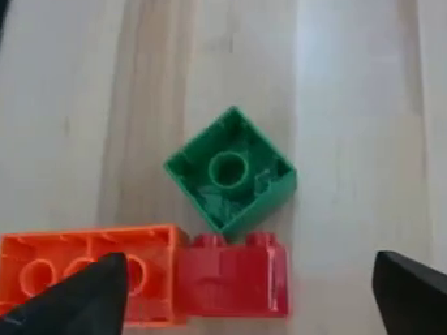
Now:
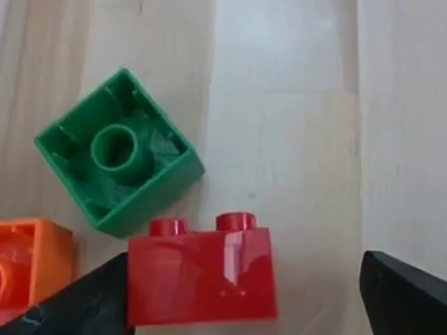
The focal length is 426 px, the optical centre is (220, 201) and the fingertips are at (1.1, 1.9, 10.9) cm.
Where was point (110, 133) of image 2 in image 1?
[223, 158]
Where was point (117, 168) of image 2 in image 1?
[232, 186]
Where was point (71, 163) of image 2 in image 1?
[192, 182]
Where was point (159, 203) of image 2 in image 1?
[264, 215]
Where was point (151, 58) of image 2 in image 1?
[244, 91]
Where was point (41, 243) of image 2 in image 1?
[174, 245]
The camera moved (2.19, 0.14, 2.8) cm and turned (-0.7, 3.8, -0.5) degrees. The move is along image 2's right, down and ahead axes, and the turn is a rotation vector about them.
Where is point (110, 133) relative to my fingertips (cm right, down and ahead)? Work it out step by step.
Match in image 1: (223, 158)
Lens distortion: small
Without the rotation = (223, 158) rotated by (0.7, -3.8, 0.5) degrees = (195, 153)
Disparity in x = 195 - 110 = 85 px
Pixels from centre = 195 - 220 = -25 px
Depth = (focal length * move right - pixels from centre * move ahead) / disparity = (426 * 2.19 - (-25) * 2.8) / 85 = (932.94 - (-70)) / 85 = 1002.94 / 85 = 11.8 cm
Right of the camera = (x - centre x) * depth / focal length = (110 - 220) * 11.8 / 426 = -3.0 cm
Down from the camera = (y - centre y) * depth / focal length = (133 - 201) * 11.8 / 426 = -1.9 cm
From the fingertips = (right, down, depth) - fingertips = (-3.0, -1.9, 11.8) - (1.1, 1.9, 10.9) = (-4.1, -3.8, 0.9) cm
Between the fingers? no
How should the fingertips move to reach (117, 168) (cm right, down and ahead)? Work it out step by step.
Match in image 1: (232, 186)
Lens distortion: small
Without the rotation = (232, 186) rotated by (0.7, -3.8, 0.5) degrees = (204, 181)
Disparity in x = 204 - 117 = 87 px
Pixels from centre = 204 - 220 = -16 px
Depth = (focal length * move right - pixels from centre * move ahead) / disparity = (426 * 2.19 - (-16) * 2.8) / 87 = (932.94 - (-44.8)) / 87 = 977.74 / 87 = 11.2 cm
Right of the camera = (x - centre x) * depth / focal length = (117 - 220) * 11.2 / 426 = -2.7 cm
Down from the camera = (y - centre y) * depth / focal length = (168 - 201) * 11.2 / 426 = -0.9 cm
From the fingertips = (right, down, depth) - fingertips = (-2.7, -0.9, 11.2) - (1.1, 1.9, 10.9) = (-3.8, -2.8, 0.3) cm
Between the fingers? no
